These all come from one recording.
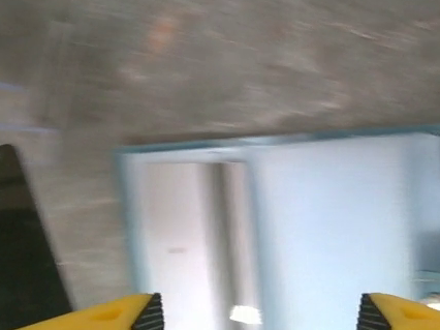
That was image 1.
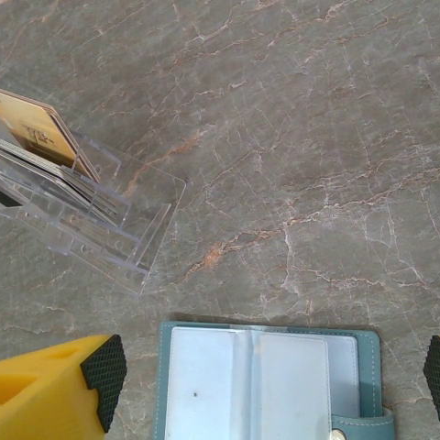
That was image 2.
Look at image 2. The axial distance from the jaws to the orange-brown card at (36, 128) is 15.4 centimeters.
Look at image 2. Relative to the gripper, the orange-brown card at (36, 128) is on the left.
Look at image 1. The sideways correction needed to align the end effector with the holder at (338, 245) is 2.8 centimeters right.
